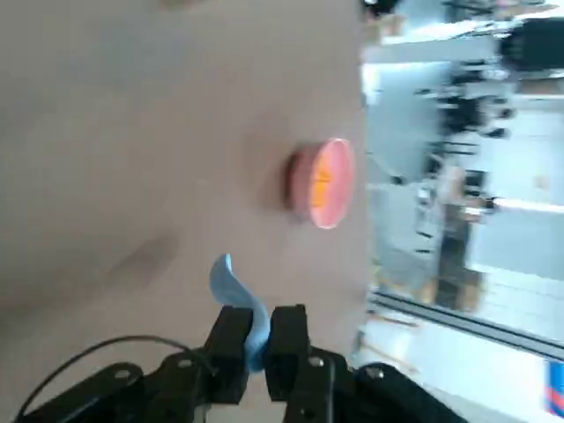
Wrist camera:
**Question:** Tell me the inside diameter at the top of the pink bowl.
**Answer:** About 13 cm

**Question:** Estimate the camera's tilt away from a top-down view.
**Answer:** About 60 degrees

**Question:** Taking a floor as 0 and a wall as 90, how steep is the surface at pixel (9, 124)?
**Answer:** About 0 degrees

